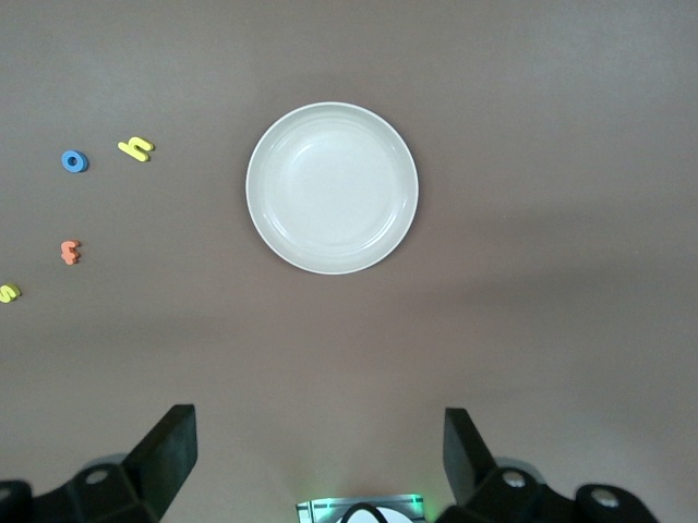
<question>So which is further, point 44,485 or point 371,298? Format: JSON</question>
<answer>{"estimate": "point 44,485"}</answer>
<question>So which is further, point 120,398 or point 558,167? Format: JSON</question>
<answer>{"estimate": "point 120,398"}</answer>
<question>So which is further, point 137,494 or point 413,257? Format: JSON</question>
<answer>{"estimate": "point 413,257"}</answer>
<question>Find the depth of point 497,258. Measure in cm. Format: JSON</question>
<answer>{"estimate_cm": 53.3}</answer>
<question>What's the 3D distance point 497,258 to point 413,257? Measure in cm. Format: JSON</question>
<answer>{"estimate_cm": 10.6}</answer>
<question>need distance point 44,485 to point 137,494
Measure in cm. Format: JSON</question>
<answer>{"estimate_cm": 72.5}</answer>
